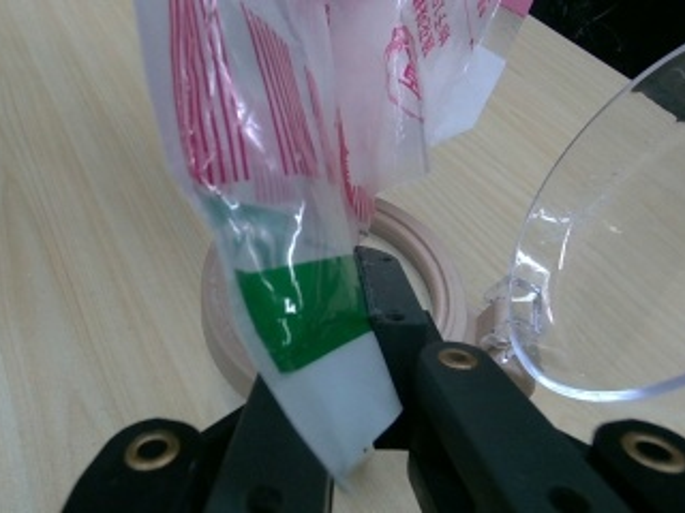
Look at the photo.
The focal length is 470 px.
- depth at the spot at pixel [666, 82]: 0.111 m.
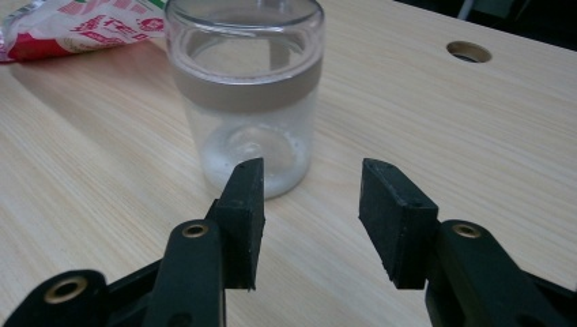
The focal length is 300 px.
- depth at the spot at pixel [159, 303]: 0.050 m.
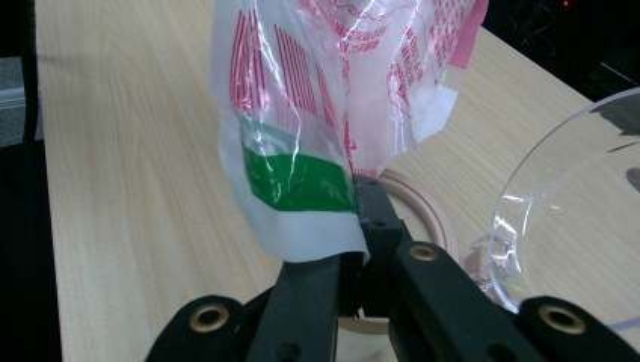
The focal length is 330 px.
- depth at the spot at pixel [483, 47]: 0.482 m.
